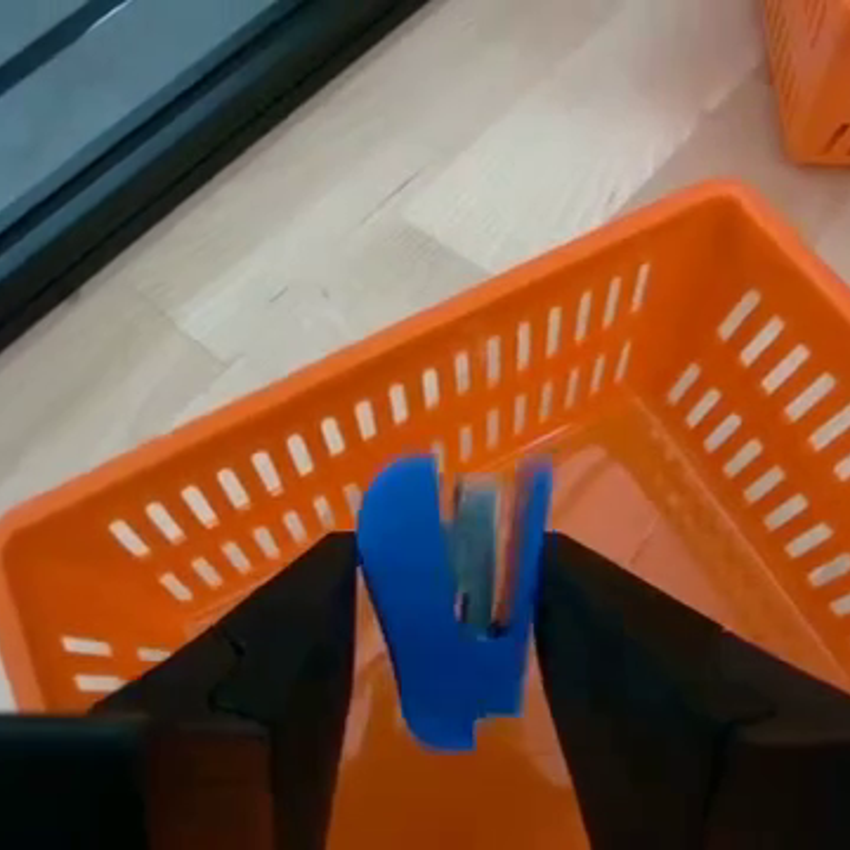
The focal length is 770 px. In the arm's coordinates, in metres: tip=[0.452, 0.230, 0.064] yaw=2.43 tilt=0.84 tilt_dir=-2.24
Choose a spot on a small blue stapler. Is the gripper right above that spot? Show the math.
Small blue stapler: at (452, 600)
Going straight down, the gripper lands at: (441, 565)
Error right in the picture ≈ 0.002 m
Error up in the picture ≈ -0.008 m
Picture right, in the arm's axes = (cos(yaw), sin(yaw)) = (cos(2.43), sin(2.43)) = (-0.757, 0.653)
Picture up, in the arm's axes = (-sin(yaw), cos(yaw)) = (-0.653, -0.757)
Move = error right × picture right + error up × picture up = 0.002 × (-0.757, 0.653) + (-0.008) × (-0.653, -0.757) = (0.004, 0.007) m
Target = tip + move = (0.452, 0.230) + (0.004, 0.007) = (0.456, 0.237) m
Length of the move = √(0.004² + 0.007²) = 0.008 m
Lined up (within 0.02 m)? 0.008 < 0.02, so yes
